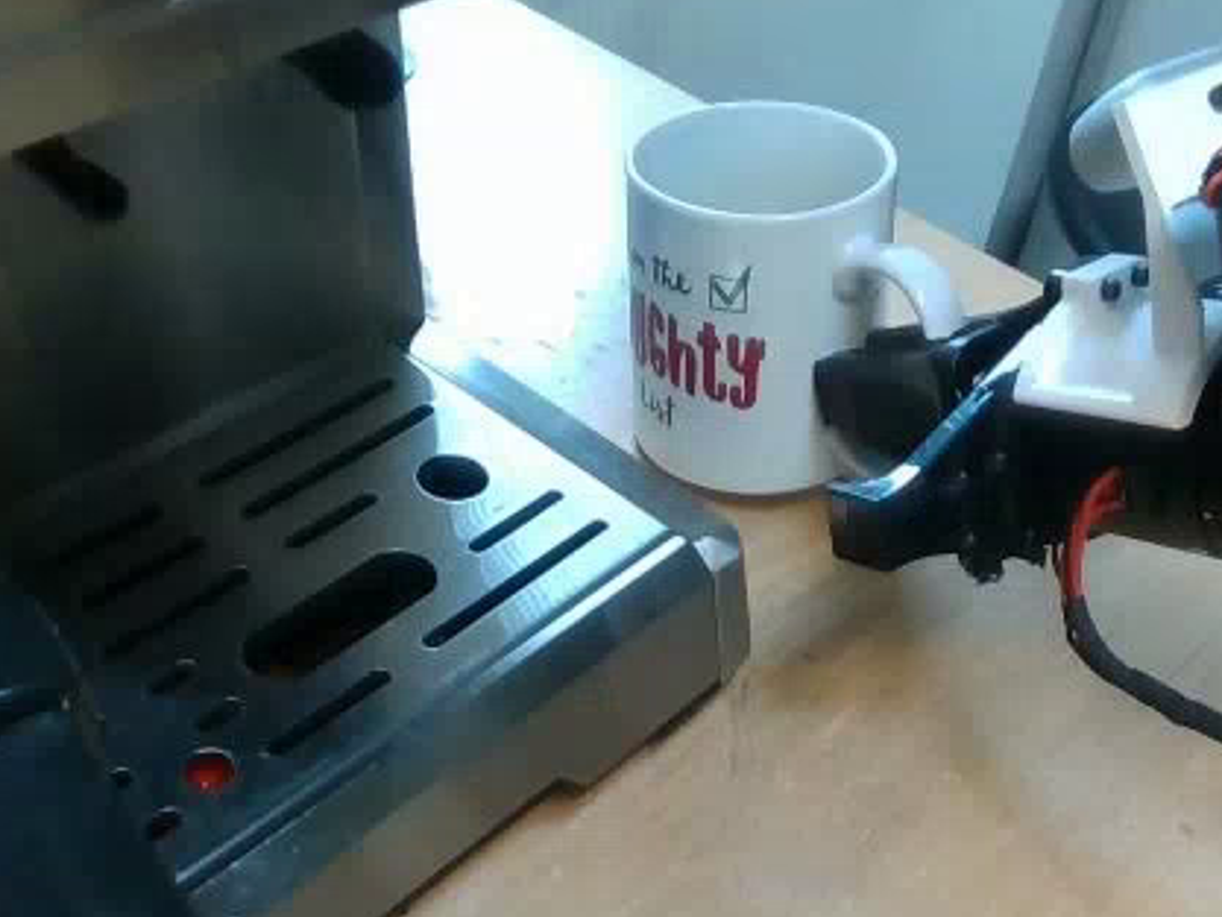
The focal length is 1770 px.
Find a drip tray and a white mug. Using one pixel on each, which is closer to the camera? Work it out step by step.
Drip tray: at (370, 610), depth ≈ 43.6 cm
White mug: at (769, 235), depth ≈ 48.8 cm
Depths: 43.6 < 48.8
Closer: drip tray
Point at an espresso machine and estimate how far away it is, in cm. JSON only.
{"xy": [177, 596], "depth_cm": 42.0}
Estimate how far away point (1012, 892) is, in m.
0.469
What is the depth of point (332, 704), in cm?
40.4
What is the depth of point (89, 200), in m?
0.314
